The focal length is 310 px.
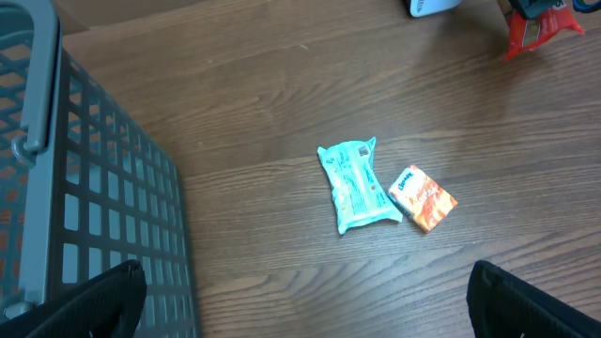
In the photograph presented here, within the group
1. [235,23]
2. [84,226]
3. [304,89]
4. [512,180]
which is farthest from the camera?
[235,23]

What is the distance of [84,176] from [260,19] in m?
0.450

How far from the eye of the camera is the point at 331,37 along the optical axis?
52.8 centimetres

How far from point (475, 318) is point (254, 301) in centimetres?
35.6

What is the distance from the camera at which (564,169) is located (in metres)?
0.394

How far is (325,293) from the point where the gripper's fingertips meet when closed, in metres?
0.320

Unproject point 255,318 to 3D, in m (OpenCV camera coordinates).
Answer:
(-0.059, 0.192, 0.391)

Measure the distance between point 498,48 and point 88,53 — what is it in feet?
2.466

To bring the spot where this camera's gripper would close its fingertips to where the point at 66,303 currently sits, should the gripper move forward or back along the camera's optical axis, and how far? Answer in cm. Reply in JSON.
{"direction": "back", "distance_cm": 3.0}

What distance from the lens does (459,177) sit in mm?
412

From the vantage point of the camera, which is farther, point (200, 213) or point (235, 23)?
point (235, 23)

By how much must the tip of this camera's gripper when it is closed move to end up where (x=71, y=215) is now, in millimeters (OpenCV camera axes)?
(-161, -1, 117)

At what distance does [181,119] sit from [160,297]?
0.312 metres

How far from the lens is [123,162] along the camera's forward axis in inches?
11.77

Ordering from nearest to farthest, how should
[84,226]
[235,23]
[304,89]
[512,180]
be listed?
[84,226] → [512,180] → [304,89] → [235,23]

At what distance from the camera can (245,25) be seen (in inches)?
22.36

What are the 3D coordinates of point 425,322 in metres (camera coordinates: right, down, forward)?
(0.148, 0.182, 0.360)

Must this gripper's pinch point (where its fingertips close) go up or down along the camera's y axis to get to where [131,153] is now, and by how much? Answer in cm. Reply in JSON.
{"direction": "up", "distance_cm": 5.1}

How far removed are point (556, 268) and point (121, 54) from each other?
77.7 centimetres

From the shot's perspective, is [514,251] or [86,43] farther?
[86,43]

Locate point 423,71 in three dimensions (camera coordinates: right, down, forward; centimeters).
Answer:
(19.1, -15.3, 47.6)

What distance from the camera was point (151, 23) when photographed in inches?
24.08

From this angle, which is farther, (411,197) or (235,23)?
(235,23)

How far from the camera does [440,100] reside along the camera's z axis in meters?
0.454

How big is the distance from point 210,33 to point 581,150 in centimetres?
61.7

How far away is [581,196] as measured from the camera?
1.246 ft

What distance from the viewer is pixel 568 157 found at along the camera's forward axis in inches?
15.69
